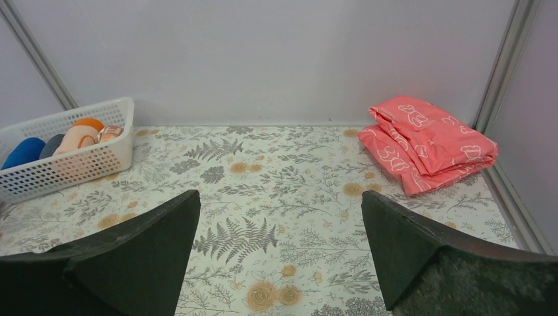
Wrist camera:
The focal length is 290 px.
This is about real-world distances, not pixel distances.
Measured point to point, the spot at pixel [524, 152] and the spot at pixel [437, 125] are 6.4 inches apart.
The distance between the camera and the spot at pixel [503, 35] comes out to 22.6 inches.
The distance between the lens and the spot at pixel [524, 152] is 21.1 inches.
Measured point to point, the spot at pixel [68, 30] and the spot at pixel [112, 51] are 4.9 inches apart.
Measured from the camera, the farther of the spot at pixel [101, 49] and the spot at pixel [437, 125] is the spot at pixel [101, 49].
